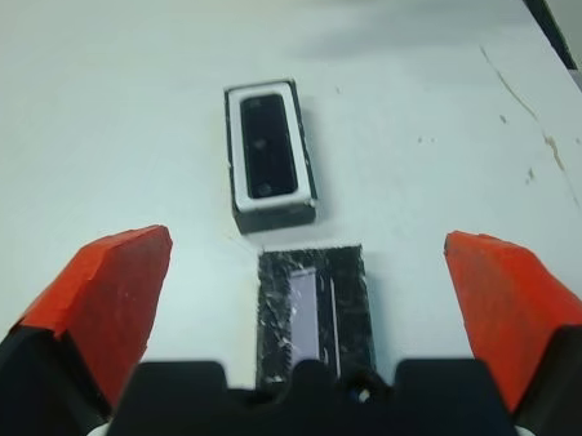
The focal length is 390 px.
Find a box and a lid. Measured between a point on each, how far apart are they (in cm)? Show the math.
Box: at (270, 212), depth ~ 23.8 cm
Lid: at (307, 316), depth ~ 18.9 cm
Gap across the image ~ 6.3 cm
Depth gap = 23.8 - 18.9 = 4.9 cm
Total distance = sqrt(gap across the image**2 + depth gap**2) = sqrt(6.3**2 + 4.9**2) = 8.0 cm
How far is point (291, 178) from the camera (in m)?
0.241
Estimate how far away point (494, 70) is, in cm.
30.2
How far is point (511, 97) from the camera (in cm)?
28.7
